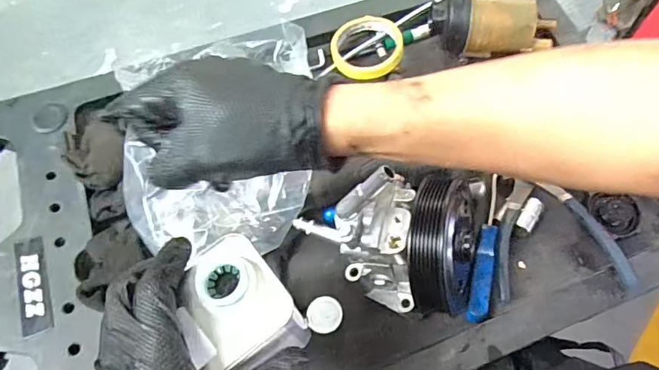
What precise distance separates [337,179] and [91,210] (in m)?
0.262

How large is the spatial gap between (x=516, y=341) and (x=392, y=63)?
33.7 cm

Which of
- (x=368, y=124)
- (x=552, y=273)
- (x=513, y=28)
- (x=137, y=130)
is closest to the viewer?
(x=368, y=124)

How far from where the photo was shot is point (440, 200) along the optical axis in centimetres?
39.2

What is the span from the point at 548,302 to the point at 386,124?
1.040ft

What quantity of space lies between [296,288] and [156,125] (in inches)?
9.99

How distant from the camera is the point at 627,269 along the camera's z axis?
442 mm

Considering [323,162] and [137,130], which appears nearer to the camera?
[323,162]

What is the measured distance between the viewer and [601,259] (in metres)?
0.472

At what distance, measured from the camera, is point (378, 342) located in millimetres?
456

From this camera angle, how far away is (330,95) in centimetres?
26.0

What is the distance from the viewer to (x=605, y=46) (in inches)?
9.13

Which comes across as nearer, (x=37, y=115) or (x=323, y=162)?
(x=323, y=162)

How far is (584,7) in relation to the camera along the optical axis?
1.819 metres

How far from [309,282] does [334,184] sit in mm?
107

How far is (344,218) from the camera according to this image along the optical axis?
1.383 feet

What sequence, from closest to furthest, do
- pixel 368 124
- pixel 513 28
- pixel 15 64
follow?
pixel 368 124 → pixel 513 28 → pixel 15 64

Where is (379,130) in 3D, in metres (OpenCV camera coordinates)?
(0.029, -0.031, 0.257)

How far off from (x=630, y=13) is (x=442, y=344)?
4.916 feet

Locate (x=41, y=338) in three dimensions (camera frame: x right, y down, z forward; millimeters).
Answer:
(-270, 144, 465)

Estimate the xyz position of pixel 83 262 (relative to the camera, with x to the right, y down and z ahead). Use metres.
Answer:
(-0.244, 0.077, 0.486)

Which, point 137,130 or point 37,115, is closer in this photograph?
point 137,130

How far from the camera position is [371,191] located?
15.63 inches
